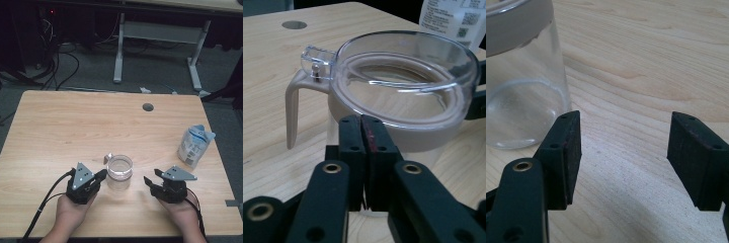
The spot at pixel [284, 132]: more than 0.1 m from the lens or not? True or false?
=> True.
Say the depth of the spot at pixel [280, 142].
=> 0.199 m, roughly.
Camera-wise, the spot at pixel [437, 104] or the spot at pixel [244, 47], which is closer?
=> Should be the spot at pixel [437, 104].
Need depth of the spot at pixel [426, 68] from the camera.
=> About 0.155 m.
